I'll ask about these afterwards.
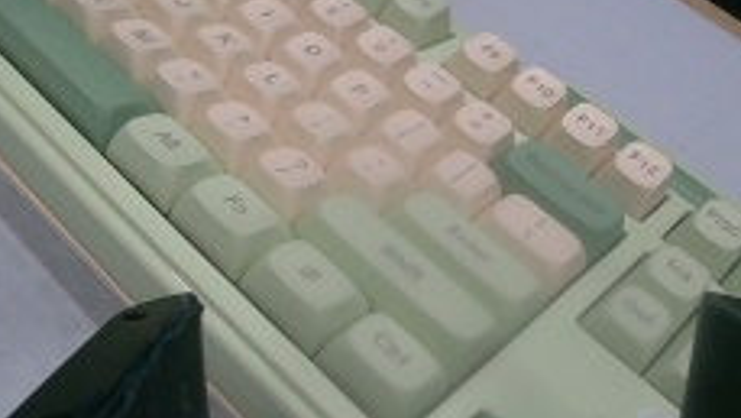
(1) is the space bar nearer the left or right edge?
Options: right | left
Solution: left
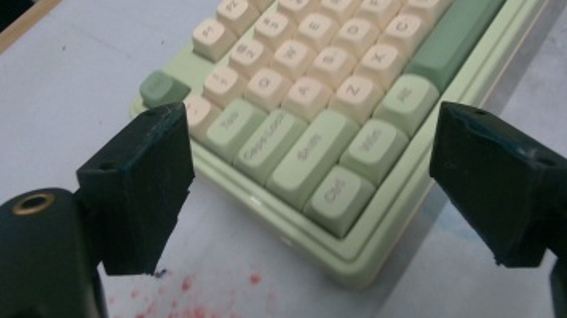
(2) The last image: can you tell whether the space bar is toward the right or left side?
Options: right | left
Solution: right
